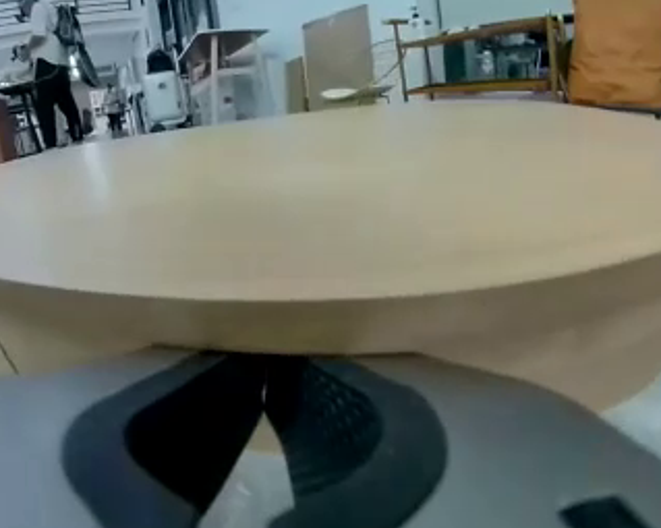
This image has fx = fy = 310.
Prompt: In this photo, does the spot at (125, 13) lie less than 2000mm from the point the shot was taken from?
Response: No.

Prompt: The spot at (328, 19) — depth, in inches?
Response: 65.7

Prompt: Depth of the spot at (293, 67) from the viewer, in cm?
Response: 207.1

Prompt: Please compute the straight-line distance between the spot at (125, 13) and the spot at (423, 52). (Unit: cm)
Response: 607.9

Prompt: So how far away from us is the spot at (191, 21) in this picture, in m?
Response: 3.380

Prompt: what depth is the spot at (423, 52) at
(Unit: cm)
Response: 135.4

